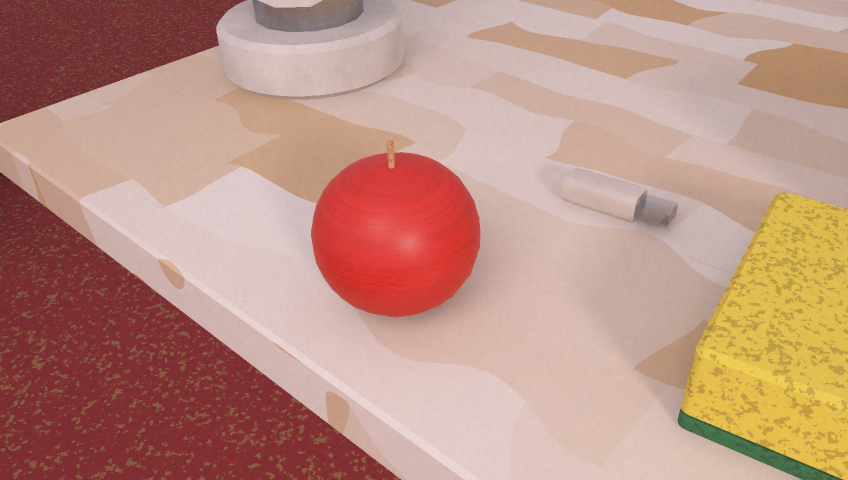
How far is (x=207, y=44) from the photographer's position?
2.697 meters

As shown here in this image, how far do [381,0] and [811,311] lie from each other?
0.355 metres

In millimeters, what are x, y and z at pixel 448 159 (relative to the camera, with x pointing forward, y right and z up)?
(385, 13, 43)

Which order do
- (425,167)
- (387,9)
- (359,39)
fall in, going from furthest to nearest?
(387,9) → (359,39) → (425,167)

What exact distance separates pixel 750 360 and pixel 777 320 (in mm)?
22

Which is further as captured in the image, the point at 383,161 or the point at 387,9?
the point at 387,9

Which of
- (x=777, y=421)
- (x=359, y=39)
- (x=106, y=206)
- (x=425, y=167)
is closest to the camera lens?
(x=777, y=421)

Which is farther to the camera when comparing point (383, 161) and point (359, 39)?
point (359, 39)

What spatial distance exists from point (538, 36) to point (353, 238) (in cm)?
32.8

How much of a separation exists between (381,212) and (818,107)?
303 mm

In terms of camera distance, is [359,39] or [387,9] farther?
[387,9]

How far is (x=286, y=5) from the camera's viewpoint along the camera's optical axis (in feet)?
1.392

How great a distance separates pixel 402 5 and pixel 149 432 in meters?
0.933

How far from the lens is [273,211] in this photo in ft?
1.149

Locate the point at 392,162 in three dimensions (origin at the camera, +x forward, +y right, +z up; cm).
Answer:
(26.1, -1.1, 2.8)

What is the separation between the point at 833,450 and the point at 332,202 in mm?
174

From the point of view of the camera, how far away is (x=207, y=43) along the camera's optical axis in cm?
270.5

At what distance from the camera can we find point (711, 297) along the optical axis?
0.949 feet

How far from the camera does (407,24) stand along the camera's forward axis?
555 millimetres

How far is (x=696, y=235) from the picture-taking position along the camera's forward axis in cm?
32.3

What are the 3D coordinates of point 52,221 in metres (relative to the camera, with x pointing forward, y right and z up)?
(1.765, -0.899, 0.045)

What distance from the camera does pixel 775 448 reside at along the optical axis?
219 millimetres

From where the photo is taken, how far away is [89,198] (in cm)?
36.6
